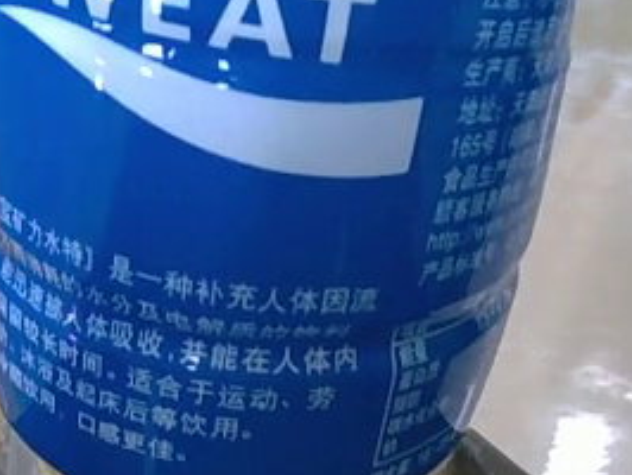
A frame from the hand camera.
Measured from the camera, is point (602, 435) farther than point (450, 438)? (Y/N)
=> Y
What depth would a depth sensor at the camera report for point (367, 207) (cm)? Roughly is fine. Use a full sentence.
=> The estimated depth of point (367, 207) from the camera is 8 centimeters.
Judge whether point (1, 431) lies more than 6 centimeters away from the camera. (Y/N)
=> Y
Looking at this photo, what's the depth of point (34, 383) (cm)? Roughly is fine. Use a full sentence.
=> The photo places point (34, 383) at a depth of 10 centimeters.
